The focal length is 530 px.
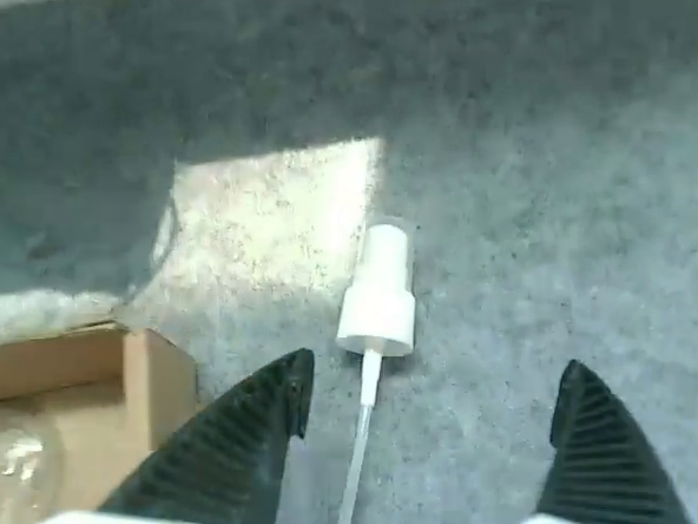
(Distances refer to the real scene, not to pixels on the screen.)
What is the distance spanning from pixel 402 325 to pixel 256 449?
0.071 m

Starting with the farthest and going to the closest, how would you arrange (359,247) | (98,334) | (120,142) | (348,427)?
(120,142) > (359,247) > (348,427) > (98,334)

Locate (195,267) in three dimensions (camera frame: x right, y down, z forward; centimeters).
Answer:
(-5.3, 0.2, 18.5)

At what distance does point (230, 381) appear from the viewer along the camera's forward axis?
0.550ft

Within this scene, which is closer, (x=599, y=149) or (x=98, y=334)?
(x=98, y=334)

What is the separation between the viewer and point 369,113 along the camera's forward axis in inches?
7.98

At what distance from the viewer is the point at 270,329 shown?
0.567 ft

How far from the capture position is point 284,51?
21.8 cm

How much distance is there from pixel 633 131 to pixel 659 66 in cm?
3.2

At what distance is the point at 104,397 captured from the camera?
168 millimetres

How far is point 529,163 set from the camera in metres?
0.188

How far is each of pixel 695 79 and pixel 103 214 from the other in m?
0.224

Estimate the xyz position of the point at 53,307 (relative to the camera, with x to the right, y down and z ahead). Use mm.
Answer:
(-100, 15, 183)

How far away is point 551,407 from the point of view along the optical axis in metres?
0.155

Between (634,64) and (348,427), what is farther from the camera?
(634,64)

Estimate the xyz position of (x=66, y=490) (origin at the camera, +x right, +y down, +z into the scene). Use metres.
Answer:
(-0.083, 0.067, 0.158)

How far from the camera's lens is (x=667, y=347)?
15.9cm

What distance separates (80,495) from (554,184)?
0.589ft

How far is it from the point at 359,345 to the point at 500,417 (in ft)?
0.153

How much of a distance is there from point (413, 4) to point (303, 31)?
4.7 centimetres

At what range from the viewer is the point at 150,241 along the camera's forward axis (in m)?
0.190

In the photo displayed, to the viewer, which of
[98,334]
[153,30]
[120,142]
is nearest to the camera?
[98,334]

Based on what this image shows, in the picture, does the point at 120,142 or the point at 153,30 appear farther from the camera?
the point at 153,30
